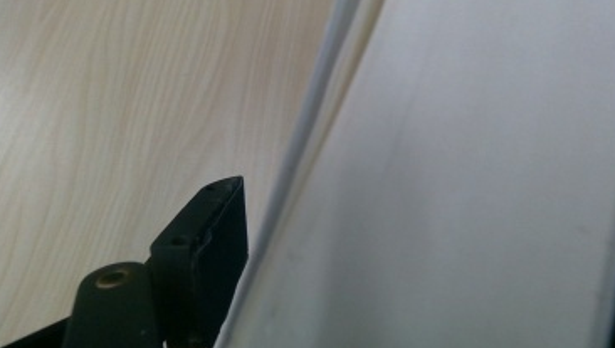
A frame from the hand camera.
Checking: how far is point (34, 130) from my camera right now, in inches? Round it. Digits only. 12
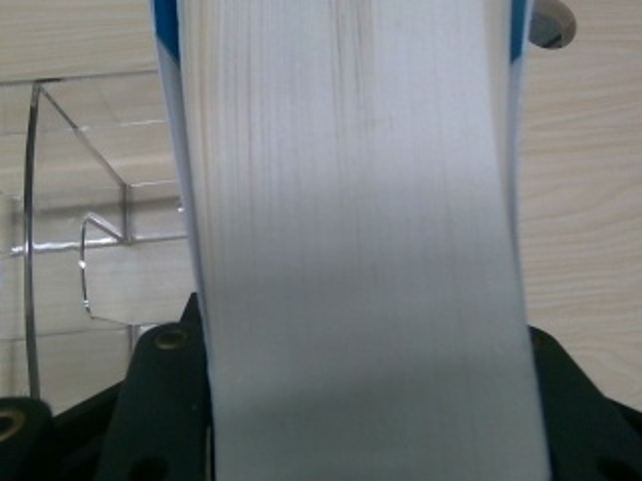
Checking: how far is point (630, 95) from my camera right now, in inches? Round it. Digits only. 14
